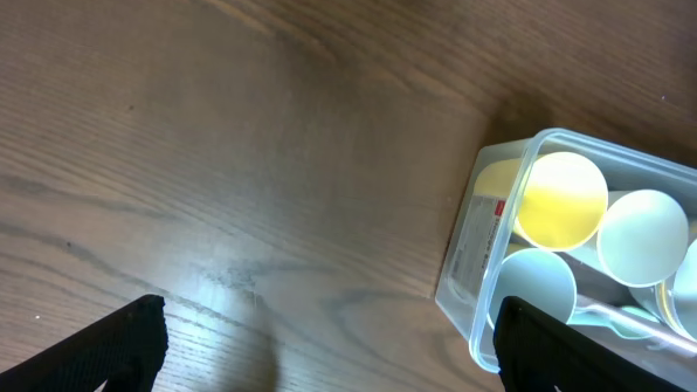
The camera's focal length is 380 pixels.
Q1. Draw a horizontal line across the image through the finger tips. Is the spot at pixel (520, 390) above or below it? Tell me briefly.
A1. In the image, the spot at pixel (520, 390) is below the finger tips.

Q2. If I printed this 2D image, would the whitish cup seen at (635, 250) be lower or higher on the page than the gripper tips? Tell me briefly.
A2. The whitish cup seen at (635, 250) is higher in the 2D image.

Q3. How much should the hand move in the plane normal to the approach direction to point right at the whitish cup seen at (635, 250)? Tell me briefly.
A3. Move the gripper 24.5 cm right and 10.8 cm down.

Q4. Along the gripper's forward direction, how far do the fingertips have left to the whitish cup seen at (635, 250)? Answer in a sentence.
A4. Along the tool axis, the whitish cup seen at (635, 250) sits beyond the tool tip by 17.3 cm.

